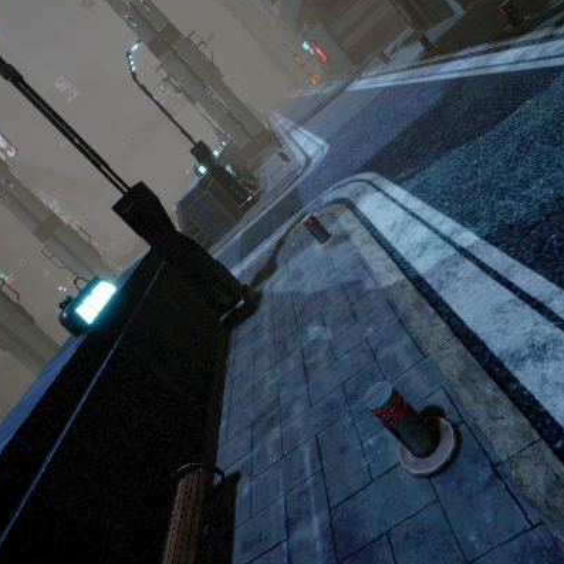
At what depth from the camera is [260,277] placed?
31.0 feet

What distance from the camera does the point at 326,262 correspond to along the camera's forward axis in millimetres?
7561

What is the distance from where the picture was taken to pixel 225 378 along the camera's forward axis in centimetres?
698

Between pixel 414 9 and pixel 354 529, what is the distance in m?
20.0

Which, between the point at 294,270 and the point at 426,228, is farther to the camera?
the point at 294,270

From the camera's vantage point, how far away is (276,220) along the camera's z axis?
1219 cm

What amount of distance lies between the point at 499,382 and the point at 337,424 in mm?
1497

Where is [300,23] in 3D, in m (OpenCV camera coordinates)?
(1.35, -19.77, 33.11)

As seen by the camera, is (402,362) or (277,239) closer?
(402,362)

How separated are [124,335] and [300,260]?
3.65m

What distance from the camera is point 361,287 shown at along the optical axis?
6.07 m

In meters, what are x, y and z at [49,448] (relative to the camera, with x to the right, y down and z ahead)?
(-2.18, 1.53, 4.20)

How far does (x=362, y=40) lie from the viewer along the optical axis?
27223mm

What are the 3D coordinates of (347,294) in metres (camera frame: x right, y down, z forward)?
(0.83, 0.14, 6.20)

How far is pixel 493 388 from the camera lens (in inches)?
139

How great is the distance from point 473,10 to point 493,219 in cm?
1243

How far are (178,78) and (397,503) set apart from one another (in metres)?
29.9

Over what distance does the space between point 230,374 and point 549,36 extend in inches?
309

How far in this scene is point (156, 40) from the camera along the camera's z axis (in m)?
27.2

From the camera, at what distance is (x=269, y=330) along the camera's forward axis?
23.5 feet

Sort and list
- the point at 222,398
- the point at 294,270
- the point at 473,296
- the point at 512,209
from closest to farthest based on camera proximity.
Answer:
the point at 473,296 → the point at 512,209 → the point at 222,398 → the point at 294,270

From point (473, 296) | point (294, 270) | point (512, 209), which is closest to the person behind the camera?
point (473, 296)

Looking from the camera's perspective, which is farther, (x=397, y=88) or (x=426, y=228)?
(x=397, y=88)
